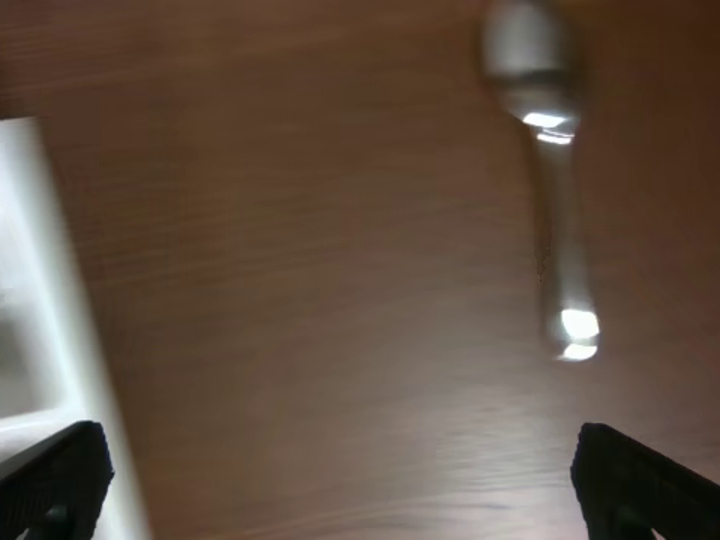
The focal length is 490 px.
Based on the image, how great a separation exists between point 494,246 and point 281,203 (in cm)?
11.4

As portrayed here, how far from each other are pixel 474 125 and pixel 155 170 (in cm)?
16.0

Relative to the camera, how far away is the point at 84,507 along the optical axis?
8.5cm

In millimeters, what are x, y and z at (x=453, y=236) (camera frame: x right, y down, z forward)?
(49, -18, 257)

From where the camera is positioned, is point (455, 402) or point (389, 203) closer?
point (389, 203)

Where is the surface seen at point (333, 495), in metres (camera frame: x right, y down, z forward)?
(-0.015, 0.128, 0.276)

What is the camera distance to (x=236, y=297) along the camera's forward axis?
246mm

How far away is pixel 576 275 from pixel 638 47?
0.398 ft

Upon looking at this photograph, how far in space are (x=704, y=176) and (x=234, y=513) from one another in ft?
1.049

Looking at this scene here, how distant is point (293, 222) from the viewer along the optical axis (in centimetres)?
24.4

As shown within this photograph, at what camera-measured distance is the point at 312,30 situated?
23.1 centimetres

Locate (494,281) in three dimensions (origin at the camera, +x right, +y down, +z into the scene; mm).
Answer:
(72, 6, 266)

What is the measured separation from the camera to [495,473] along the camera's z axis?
0.288 meters

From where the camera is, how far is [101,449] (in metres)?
0.091

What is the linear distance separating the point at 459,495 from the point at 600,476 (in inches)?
8.76

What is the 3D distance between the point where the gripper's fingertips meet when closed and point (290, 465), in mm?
192

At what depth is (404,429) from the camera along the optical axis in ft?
0.900

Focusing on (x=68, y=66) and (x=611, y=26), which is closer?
(x=68, y=66)

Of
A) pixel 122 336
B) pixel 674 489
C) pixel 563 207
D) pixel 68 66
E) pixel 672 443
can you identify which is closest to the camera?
pixel 674 489

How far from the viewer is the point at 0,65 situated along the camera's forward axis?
0.212 metres

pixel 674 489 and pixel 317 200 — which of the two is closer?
pixel 674 489

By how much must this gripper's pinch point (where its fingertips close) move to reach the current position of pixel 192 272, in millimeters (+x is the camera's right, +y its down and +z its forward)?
(-79, -33, 146)

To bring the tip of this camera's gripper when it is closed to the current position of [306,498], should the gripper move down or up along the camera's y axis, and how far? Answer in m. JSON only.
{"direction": "down", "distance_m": 0.095}

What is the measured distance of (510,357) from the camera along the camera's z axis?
0.276 metres

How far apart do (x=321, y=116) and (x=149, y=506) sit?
0.228 meters

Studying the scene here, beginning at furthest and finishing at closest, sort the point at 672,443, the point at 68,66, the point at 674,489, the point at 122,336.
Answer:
the point at 672,443
the point at 122,336
the point at 68,66
the point at 674,489

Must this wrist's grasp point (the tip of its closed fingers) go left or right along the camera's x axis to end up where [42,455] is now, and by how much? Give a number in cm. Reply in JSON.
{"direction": "left", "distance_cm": 4.5}
